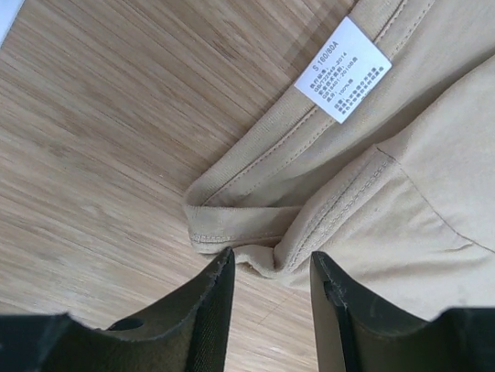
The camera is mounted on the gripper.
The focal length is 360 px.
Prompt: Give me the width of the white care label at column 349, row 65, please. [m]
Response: roughly 0.032 m

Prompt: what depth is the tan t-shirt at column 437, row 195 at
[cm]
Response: 19.4 cm.

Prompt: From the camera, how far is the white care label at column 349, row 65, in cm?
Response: Maybe 14.7 cm.

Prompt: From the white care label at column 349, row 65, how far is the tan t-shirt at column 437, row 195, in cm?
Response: Around 9.0 cm.

